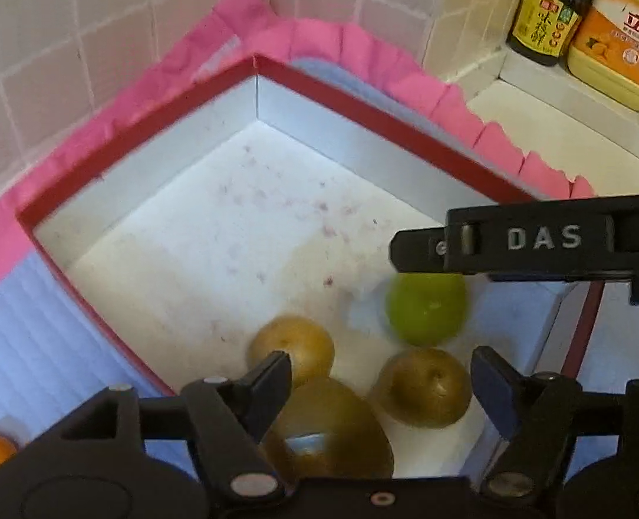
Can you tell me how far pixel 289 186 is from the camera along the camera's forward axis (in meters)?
0.332

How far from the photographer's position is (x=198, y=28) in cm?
37.2

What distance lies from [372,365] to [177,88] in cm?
29.2

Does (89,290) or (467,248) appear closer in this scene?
(467,248)

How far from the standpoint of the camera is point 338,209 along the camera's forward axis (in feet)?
1.058

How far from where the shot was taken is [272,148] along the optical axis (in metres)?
0.356

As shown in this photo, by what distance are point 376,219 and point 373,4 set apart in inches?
8.22

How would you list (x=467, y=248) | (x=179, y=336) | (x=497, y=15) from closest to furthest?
(x=467, y=248), (x=179, y=336), (x=497, y=15)

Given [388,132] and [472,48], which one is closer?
[388,132]

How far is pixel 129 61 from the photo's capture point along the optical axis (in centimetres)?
33.7

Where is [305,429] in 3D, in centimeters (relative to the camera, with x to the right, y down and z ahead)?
(-0.8, 7.2, 17.9)

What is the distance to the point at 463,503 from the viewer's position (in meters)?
0.055

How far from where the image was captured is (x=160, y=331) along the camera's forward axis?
0.844 feet

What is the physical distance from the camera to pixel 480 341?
10.56 inches

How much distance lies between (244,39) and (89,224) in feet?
0.776

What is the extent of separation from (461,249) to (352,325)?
14.6cm

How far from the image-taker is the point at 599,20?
422mm

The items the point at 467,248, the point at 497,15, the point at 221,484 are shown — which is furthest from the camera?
the point at 497,15

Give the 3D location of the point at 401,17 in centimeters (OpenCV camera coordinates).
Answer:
(6.8, -21.7, 34.8)

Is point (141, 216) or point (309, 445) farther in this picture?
point (141, 216)

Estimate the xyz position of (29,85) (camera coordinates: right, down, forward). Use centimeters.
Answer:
(-22.9, -13.0, 26.7)

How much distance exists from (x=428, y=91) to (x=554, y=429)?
35.3 cm

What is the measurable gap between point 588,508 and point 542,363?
0.227 metres
